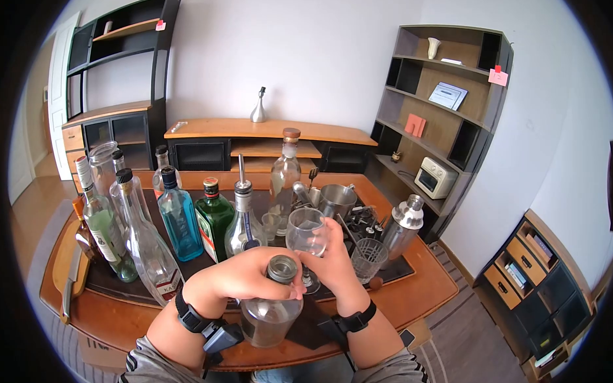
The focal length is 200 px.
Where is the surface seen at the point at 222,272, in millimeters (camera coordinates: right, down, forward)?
(-103, 100, 218)

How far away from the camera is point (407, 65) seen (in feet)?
5.102

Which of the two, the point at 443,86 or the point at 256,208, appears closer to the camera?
the point at 256,208

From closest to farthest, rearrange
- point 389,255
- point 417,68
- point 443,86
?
point 389,255, point 443,86, point 417,68

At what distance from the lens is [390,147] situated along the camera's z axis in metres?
2.071

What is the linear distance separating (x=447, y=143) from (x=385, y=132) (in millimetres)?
698

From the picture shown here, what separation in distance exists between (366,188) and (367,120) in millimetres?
1299

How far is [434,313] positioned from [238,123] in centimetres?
219.0

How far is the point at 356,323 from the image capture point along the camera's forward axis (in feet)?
0.953

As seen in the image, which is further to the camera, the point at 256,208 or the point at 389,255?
the point at 256,208

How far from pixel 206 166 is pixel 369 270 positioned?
138.5cm

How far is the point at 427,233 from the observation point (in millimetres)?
1559

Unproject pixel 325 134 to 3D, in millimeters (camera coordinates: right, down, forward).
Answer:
(164, -499, 1704)

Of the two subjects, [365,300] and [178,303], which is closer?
[178,303]

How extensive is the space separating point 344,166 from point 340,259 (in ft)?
5.308

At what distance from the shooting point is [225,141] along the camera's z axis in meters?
1.381

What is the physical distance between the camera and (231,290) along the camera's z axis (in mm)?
206

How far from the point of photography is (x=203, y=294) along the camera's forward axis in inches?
8.14

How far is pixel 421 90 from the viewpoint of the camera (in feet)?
5.299

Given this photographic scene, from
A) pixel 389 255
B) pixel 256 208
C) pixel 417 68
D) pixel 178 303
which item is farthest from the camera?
pixel 417 68

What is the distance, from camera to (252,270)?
0.697 feet

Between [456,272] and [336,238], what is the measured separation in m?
1.848

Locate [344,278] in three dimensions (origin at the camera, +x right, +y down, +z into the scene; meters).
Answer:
(0.062, 0.146, 0.310)
